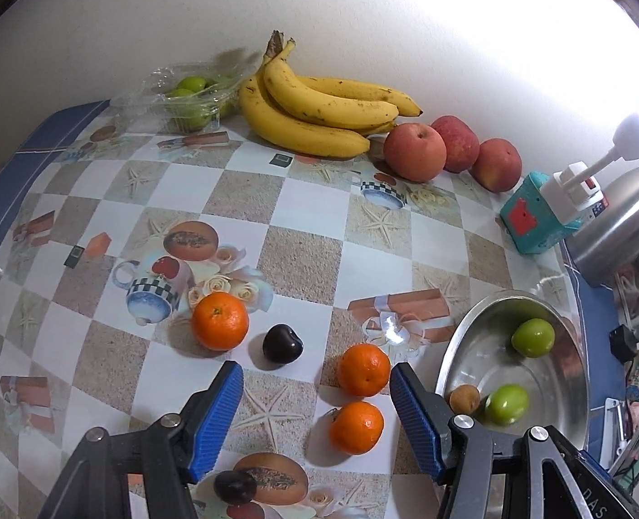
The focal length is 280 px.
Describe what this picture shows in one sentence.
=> A two-fingered gripper with blue pads reaches over a table with a patterned checked covering, where there are bananas, reddish apples, orange fruits, dark purple-black items, a clear container of green fruits, a teal container with a white pump, and a metal bowl holding two green fruits and a brown item.
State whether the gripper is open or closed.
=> The gripper is open.
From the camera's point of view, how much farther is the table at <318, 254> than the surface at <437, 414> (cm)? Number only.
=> 16.3
